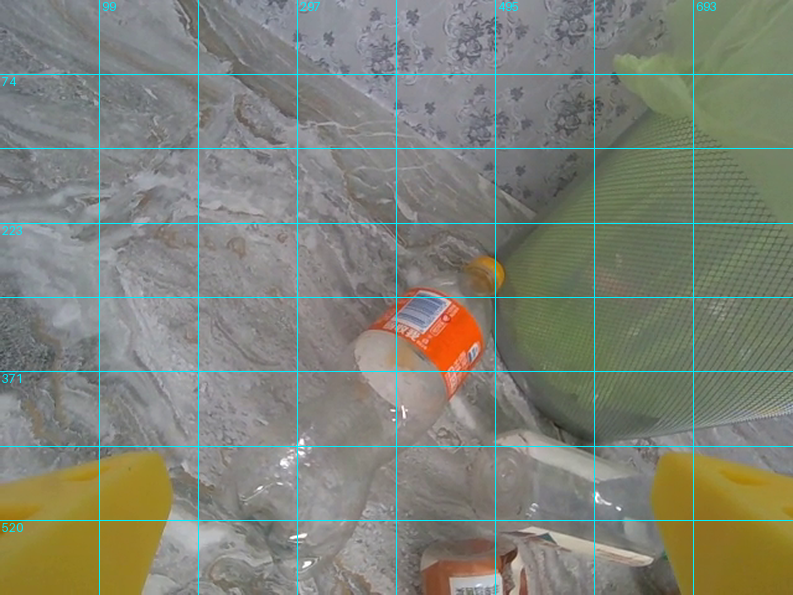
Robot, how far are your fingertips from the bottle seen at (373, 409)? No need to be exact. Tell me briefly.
The bottle seen at (373, 409) is located 17 centimetres from the end effector's fingertips.

